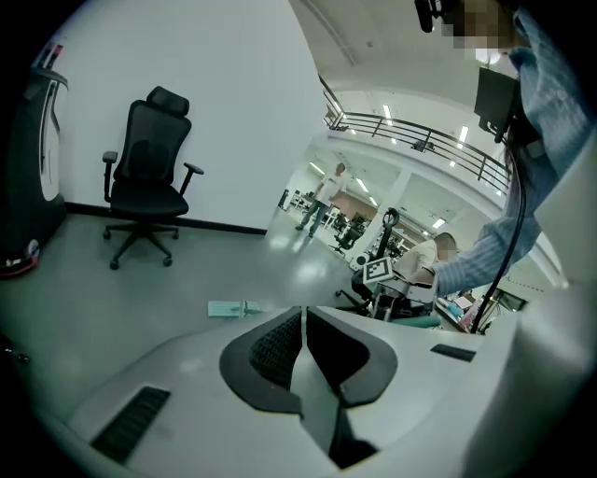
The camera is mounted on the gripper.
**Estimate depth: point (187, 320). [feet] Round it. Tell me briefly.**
From the viewpoint of this photo, point (187, 320) is 2ft away.

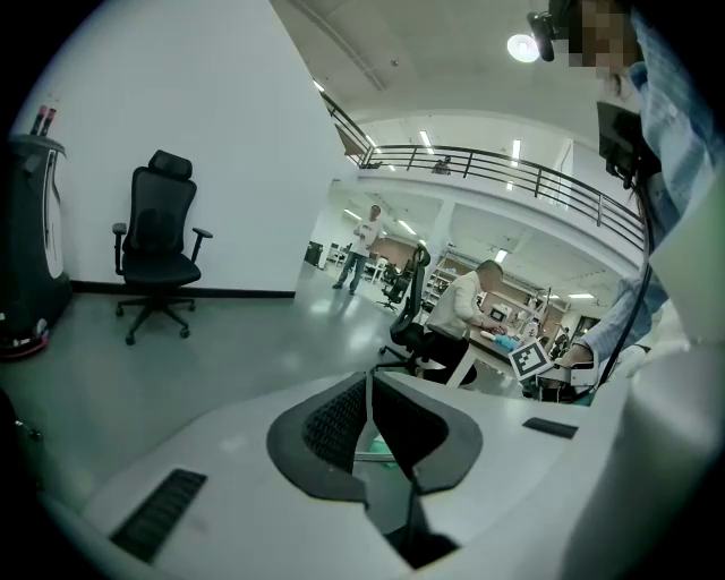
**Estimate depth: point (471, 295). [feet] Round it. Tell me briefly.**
From the viewpoint of this photo, point (471, 295) is 4ft away.

